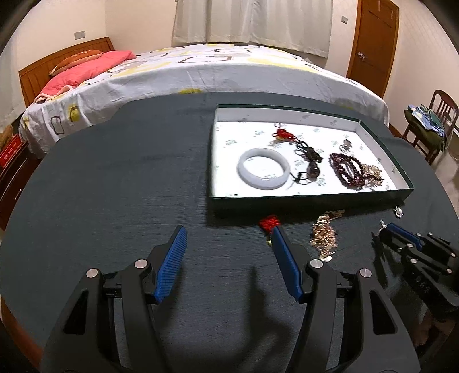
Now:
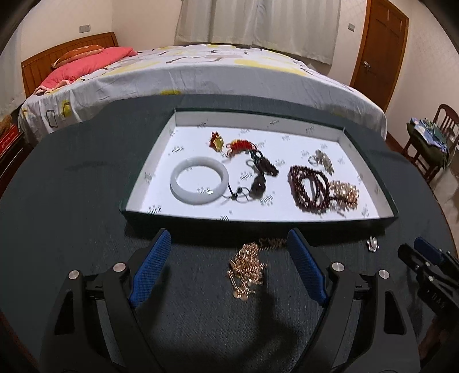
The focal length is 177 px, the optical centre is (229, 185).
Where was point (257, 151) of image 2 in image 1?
[301, 142]
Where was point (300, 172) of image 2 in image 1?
[337, 158]
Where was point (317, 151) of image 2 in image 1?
[345, 141]
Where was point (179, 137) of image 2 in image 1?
[226, 131]
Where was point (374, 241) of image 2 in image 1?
[399, 209]
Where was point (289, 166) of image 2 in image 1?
[328, 153]
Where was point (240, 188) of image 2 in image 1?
[300, 173]
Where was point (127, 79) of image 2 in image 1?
[142, 80]
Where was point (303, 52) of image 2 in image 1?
[299, 47]
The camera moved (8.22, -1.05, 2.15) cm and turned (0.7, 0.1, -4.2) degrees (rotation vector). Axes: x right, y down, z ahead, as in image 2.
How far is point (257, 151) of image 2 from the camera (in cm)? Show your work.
Match in image 1: (301, 142)
Lens distortion: too large to triangulate
Depth ≈ 25.0 cm
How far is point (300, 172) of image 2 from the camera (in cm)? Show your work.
Match in image 1: (337, 158)
Lens distortion: too large to triangulate
Depth ≈ 22.6 cm
